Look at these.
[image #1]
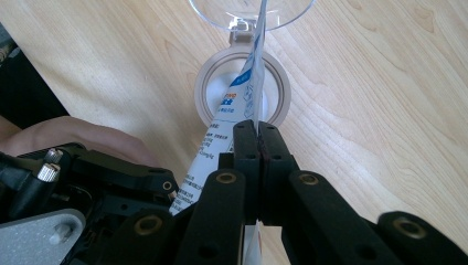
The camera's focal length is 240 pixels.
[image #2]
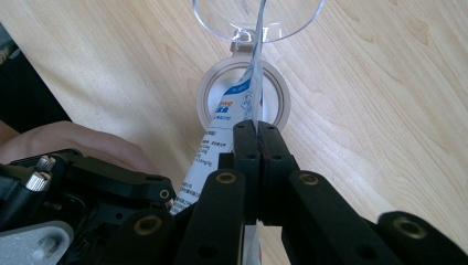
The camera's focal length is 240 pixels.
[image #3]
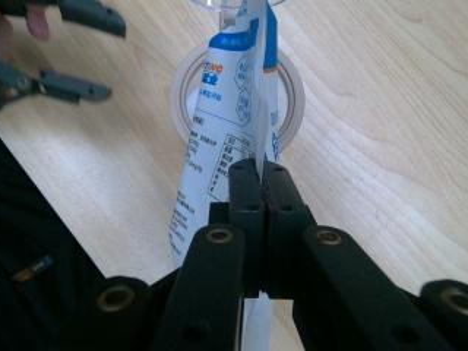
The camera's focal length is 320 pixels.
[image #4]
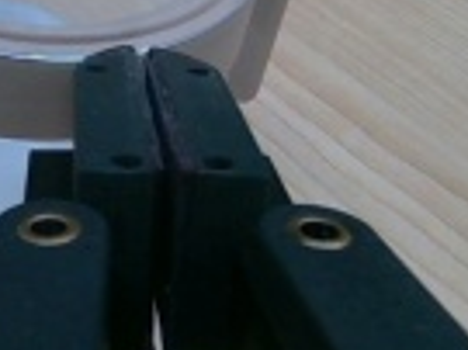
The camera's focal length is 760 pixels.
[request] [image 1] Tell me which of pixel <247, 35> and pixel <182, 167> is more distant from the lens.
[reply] pixel <182, 167>
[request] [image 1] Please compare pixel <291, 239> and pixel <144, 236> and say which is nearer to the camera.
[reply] pixel <144, 236>
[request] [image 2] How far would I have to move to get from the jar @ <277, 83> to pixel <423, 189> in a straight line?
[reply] 26.1 centimeters
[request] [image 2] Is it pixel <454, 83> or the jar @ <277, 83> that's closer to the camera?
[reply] the jar @ <277, 83>
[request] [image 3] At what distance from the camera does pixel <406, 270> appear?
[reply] 27.6 centimeters
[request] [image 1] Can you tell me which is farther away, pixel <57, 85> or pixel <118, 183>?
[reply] pixel <57, 85>
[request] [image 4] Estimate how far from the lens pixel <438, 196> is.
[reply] 23.9 centimeters
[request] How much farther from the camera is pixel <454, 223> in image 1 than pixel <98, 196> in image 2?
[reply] 16.5 centimeters
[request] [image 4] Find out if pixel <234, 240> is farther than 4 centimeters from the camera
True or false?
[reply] true
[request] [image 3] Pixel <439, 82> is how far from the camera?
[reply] 28.9 centimeters
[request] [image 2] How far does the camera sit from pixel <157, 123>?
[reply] 28.3 centimeters
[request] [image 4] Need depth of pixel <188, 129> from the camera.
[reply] 8.7 centimeters
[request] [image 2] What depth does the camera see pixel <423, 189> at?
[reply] 30.8 centimeters
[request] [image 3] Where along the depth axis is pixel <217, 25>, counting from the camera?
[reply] 28.3 centimeters
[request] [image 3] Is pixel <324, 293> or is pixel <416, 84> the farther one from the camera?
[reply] pixel <416, 84>
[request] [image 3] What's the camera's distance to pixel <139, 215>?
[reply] 26.8 centimeters
